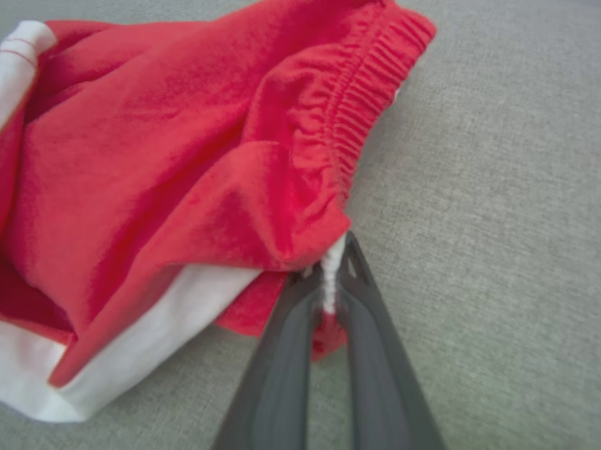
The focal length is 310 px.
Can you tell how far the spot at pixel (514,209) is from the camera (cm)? 11.5 centimeters
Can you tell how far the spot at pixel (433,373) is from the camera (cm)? 9.5 centimeters
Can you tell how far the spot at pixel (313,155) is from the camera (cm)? 8.6 centimeters
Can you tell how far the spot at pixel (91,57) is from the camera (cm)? 12.1 centimeters
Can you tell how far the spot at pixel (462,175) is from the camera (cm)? 12.6 centimeters
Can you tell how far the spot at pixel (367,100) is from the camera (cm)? 8.8 centimeters
